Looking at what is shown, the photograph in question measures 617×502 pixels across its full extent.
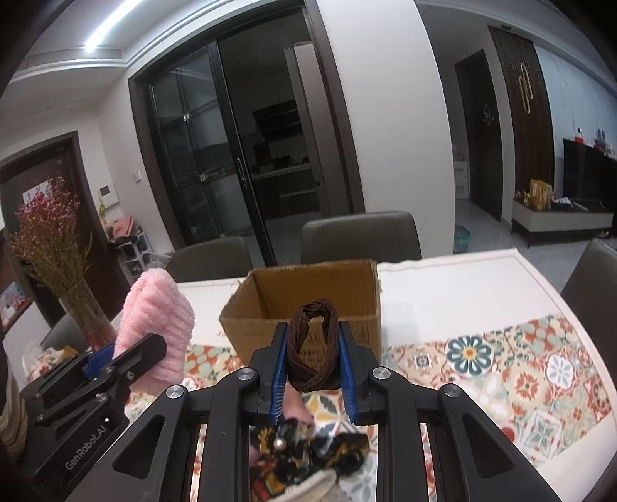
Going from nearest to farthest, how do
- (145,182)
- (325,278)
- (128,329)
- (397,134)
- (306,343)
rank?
(128,329), (306,343), (325,278), (397,134), (145,182)

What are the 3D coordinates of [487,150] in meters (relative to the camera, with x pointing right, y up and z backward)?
(2.174, 1.442, -2.093)

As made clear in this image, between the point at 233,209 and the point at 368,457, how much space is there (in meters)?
1.720

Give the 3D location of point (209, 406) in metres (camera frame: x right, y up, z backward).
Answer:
(-0.034, -0.046, -0.063)

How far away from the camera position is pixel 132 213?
166.8 cm

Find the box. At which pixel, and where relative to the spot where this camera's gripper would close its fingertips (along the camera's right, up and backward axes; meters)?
(358, 293), offset (0.083, -0.012, -0.295)

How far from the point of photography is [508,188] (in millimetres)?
1834

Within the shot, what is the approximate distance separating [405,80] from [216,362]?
1517mm

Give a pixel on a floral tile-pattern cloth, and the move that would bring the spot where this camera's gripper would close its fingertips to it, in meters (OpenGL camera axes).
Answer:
(501, 370), offset (0.318, -0.140, -0.147)

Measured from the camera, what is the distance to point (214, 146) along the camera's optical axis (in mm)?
1424

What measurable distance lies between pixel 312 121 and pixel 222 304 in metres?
1.317

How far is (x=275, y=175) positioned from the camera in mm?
3255

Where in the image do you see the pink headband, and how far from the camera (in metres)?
(154,328), 0.129 metres

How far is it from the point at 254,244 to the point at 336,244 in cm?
118.5

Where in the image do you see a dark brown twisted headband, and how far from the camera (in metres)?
(312,343), 0.307 metres

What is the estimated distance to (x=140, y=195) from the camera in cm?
156.5

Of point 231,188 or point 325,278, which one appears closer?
point 325,278

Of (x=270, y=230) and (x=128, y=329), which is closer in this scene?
(x=128, y=329)

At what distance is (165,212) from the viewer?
165.5 centimetres

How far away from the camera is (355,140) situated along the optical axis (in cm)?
119.6

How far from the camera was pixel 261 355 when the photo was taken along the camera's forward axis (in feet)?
0.293
